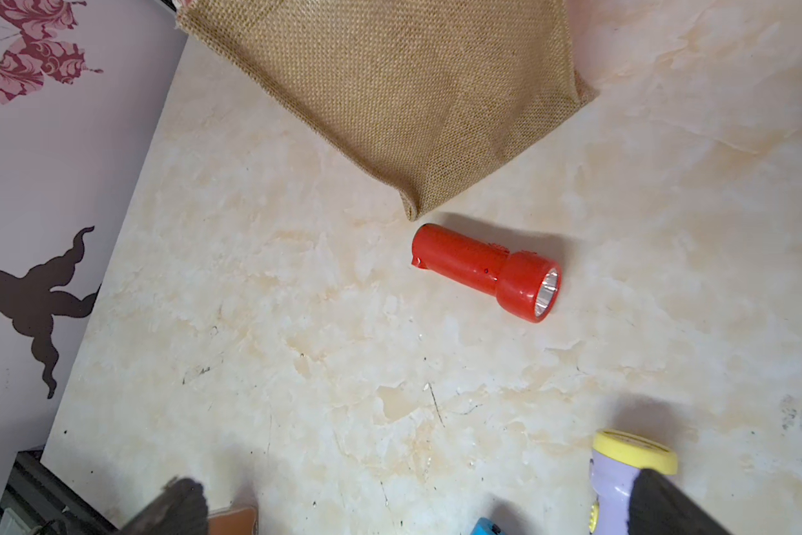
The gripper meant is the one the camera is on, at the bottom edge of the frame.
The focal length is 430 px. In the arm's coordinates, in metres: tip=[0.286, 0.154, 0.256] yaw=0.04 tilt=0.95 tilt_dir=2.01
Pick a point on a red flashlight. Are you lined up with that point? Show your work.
Red flashlight: at (520, 277)
Going straight down, the gripper lands at: (590, 464)
Offset right in the picture ≈ -0.024 m
Offset up in the picture ≈ 0.113 m
Picture right, in the arm's axes = (cos(yaw), sin(yaw)) = (cos(0.04), sin(0.04)) = (0.999, 0.040)
Picture up, in the arm's axes = (-sin(yaw), cos(yaw)) = (-0.040, 0.999)
Move = offset right × picture right + offset up × picture up = -0.024 × (0.999, 0.040) + 0.113 × (-0.040, 0.999) = (-0.028, 0.112) m
Target = tip + move = (0.286, 0.154) + (-0.028, 0.112) = (0.258, 0.266) m
Distance to move = √((-0.028)² + 0.112²) = 0.115 m
Lined up (within 0.02 m)? 0.115 ≥ 0.02, so no
